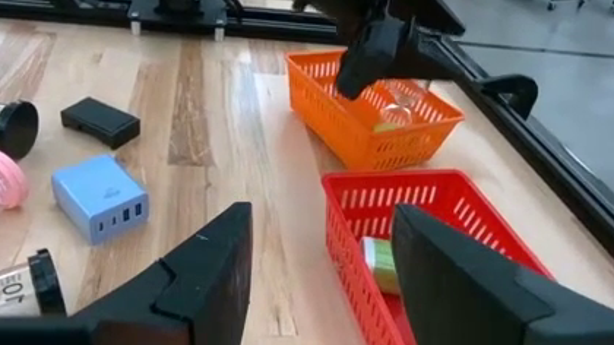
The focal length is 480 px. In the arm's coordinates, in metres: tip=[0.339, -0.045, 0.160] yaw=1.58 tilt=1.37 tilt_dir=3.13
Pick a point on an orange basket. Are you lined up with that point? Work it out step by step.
Orange basket: pixel (341, 119)
Where the gripper would land, going straight down: below the image
Offset right in the image ≈ 0.060 m
Offset up in the image ≈ 0.276 m
Image right, in the arm's axes = (cos(yaw), sin(yaw)) = (cos(1.58), sin(1.58)) = (-0.009, 1.000)
Image up, in the arm's axes = (-sin(yaw), cos(yaw)) = (-1.000, -0.009)
Move = offset right × image right + offset up × image up = 0.060 × (-0.009, 1.000) + 0.276 × (-1.000, -0.009) = (-0.277, 0.058) m
Target = tip + move = (0.339, -0.045) + (-0.277, 0.058) = (0.062, 0.013) m
Distance to move = √((-0.277)² + 0.058²) = 0.283 m
Lined up (within 0.02 m)? 0.283 ≥ 0.02, so no
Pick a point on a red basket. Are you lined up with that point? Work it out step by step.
Red basket: pixel (363, 193)
Where the gripper would land, going straight down: below the image
Offset right in the image ≈ 0.067 m
Offset up in the image ≈ 0.181 m
Image right, in the arm's axes = (cos(yaw), sin(yaw)) = (cos(1.58), sin(1.58)) = (-0.009, 1.000)
Image up, in the arm's axes = (-sin(yaw), cos(yaw)) = (-1.000, -0.009)
Move = offset right × image right + offset up × image up = 0.067 × (-0.009, 1.000) + 0.181 × (-1.000, -0.009) = (-0.182, 0.065) m
Target = tip + move = (0.339, -0.045) + (-0.182, 0.065) = (0.157, 0.020) m
Distance to move = √((-0.182)² + 0.065²) = 0.193 m
Lined up (within 0.02 m)? 0.193 ≥ 0.02, so no
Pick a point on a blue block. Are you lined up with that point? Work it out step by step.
Blue block: pixel (100, 198)
Where the gripper would land, going straight down: below the image
Offset right in the image ≈ -0.112 m
Offset up in the image ≈ 0.166 m
Image right, in the arm's axes = (cos(yaw), sin(yaw)) = (cos(1.58), sin(1.58)) = (-0.009, 1.000)
Image up, in the arm's axes = (-sin(yaw), cos(yaw)) = (-1.000, -0.009)
Move = offset right × image right + offset up × image up = -0.112 × (-0.009, 1.000) + 0.166 × (-1.000, -0.009) = (-0.165, -0.113) m
Target = tip + move = (0.339, -0.045) + (-0.165, -0.113) = (0.174, -0.158) m
Distance to move = √((-0.165)² + (-0.113)²) = 0.200 m
Lined up (within 0.02 m)? 0.200 ≥ 0.02, so no
